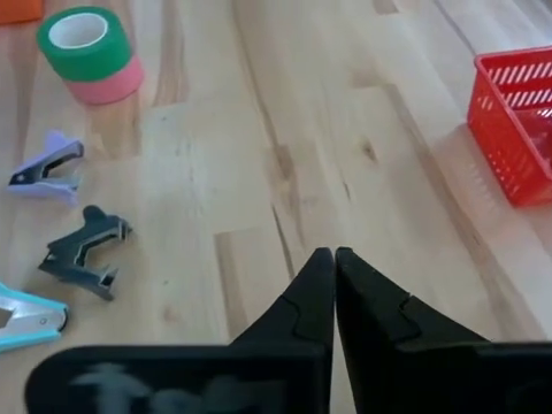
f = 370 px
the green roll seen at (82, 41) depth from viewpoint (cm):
29.7
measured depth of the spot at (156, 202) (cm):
27.4
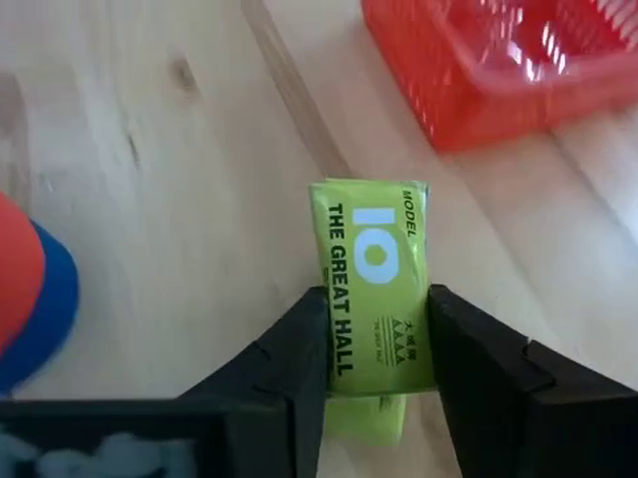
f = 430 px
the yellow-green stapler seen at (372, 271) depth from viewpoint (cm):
10.4
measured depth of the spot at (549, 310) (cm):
16.1
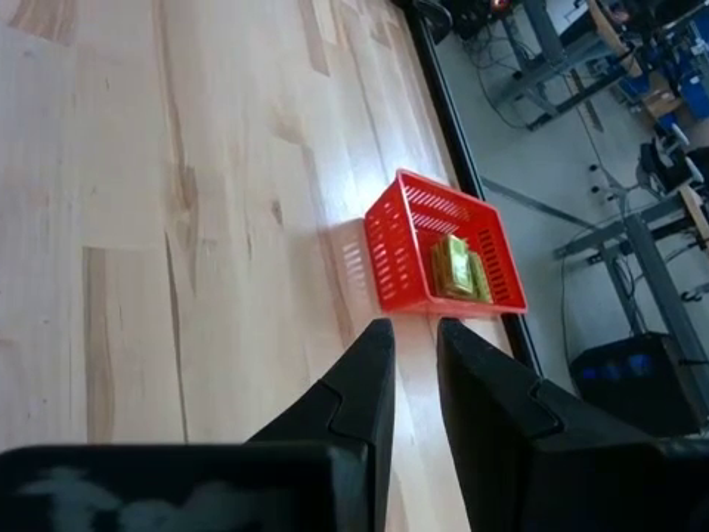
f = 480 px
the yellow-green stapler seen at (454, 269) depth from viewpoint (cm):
43.4
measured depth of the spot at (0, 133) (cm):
24.6
